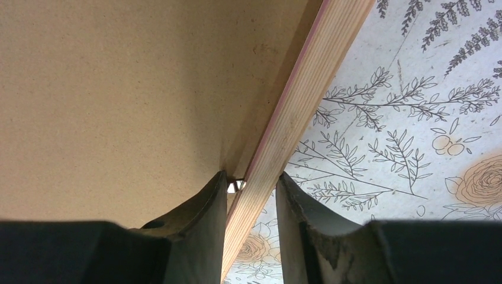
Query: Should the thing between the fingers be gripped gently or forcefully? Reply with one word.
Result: Gently
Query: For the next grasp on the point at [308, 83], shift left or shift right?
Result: Right.
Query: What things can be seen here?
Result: There are two dark gripper fingers, a flat tan item with a light wood-like edge, a small shiny metallic piece, and a pale surface with a botanical print.
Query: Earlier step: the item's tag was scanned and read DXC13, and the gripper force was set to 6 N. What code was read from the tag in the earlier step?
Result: It was DXC13.
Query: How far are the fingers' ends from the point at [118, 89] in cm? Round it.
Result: 8 cm.
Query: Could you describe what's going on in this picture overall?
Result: Two dark gripper fingers reach in from the bottom of the view and close around the edge of a flat tan item with a light, wood-like border. Underneath, on the right, is a pale surface printed with leafy sprigs and tree-ring patterns.
